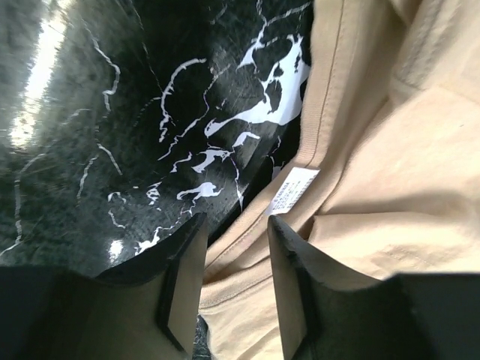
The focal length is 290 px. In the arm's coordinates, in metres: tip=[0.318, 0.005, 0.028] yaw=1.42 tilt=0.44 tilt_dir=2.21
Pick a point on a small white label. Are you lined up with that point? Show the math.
Small white label: at (292, 191)
Where the gripper would land: (228, 202)
Offset right in the picture ≈ 0.032 m
Offset up in the picture ≈ 0.009 m
Picture right, in the arm's axes = (cos(yaw), sin(yaw)) = (cos(1.42), sin(1.42)) = (0.150, 0.989)
Picture up, in the arm's axes = (-sin(yaw), cos(yaw)) = (-0.989, 0.150)
Move = offset right × picture right + offset up × picture up = 0.032 × (0.150, 0.989) + 0.009 × (-0.989, 0.150) = (-0.004, 0.033) m
New position = tip + move = (0.318, 0.005) + (-0.004, 0.033) = (0.314, 0.038) m
Distance to move = √((-0.004)² + 0.033²) = 0.033 m
Lined up (within 0.02 m)? 0.033 ≥ 0.02, so no
